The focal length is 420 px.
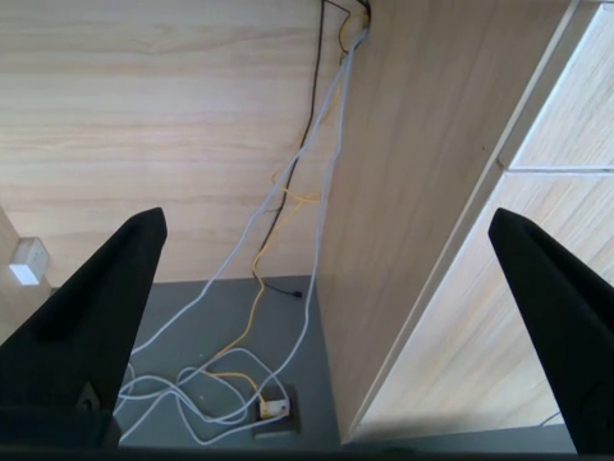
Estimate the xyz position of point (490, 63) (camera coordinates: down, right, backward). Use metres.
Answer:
(-0.138, 0.152, -0.374)

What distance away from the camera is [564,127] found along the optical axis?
33.2 cm

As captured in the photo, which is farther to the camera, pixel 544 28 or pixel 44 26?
pixel 44 26

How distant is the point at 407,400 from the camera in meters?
0.722

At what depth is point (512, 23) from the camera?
342mm

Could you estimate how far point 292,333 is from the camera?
44.26 inches

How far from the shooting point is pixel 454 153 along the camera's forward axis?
435 mm

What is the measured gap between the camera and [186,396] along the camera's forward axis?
3.312ft

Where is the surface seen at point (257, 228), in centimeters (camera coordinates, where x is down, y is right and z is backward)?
(0.1, -12.3, -108.0)

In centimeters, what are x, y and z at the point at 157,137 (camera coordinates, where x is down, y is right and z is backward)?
(-18.2, -29.9, -87.9)

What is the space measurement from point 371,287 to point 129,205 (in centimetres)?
60.3

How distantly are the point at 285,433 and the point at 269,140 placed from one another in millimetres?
648

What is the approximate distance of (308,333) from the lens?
1130 millimetres

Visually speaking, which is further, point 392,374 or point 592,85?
point 392,374

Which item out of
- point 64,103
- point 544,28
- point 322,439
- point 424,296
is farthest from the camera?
point 322,439

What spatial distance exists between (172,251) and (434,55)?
33.18 inches

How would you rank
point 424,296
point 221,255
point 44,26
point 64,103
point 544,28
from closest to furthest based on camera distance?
point 544,28 → point 424,296 → point 44,26 → point 64,103 → point 221,255

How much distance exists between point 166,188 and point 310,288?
18.54 inches

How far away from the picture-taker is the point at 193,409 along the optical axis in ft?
3.269

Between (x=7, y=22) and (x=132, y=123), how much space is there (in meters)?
0.238

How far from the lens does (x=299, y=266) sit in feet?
3.952

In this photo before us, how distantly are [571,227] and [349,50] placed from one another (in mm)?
474
